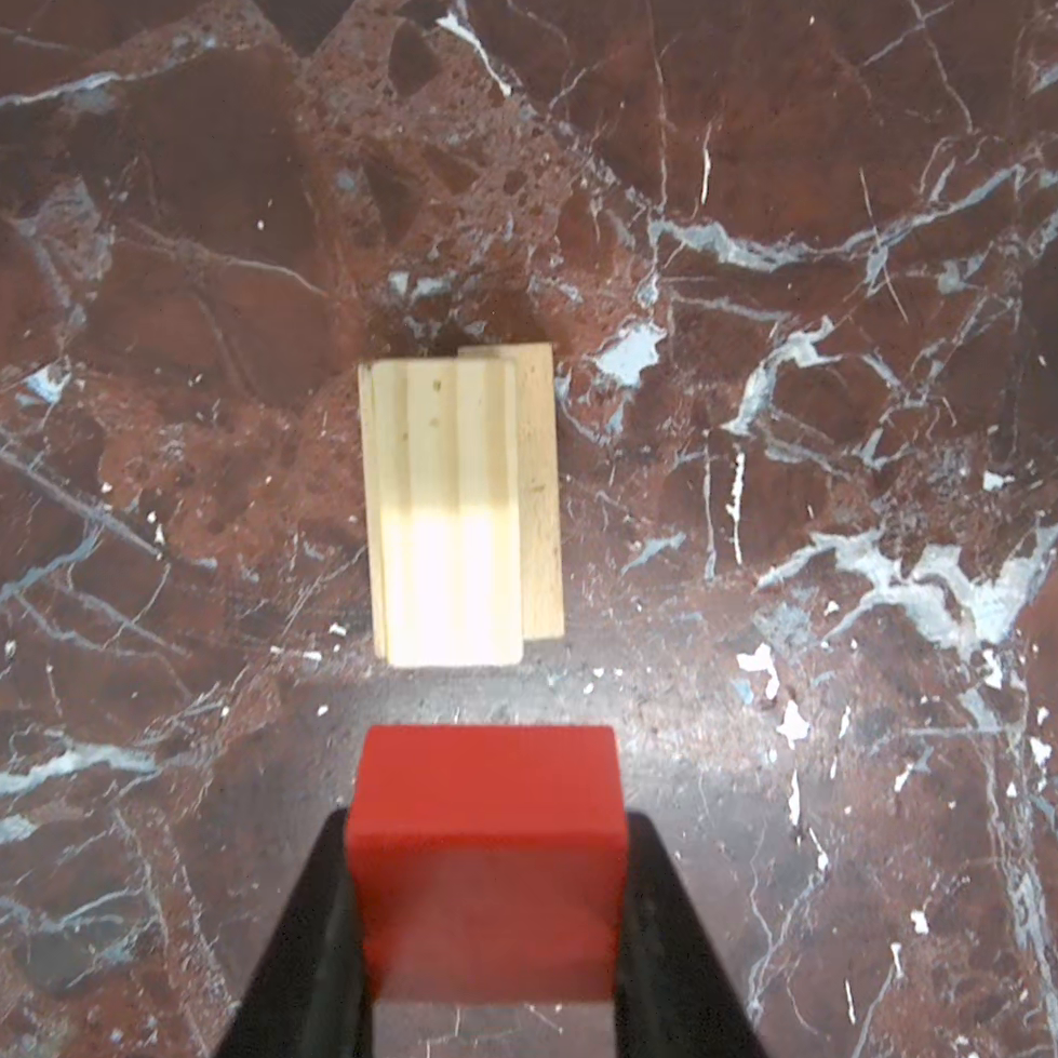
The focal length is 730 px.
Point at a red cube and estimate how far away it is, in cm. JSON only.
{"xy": [486, 822], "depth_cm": 7.9}
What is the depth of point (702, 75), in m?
0.208
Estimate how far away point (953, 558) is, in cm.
22.9
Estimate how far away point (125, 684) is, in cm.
23.1
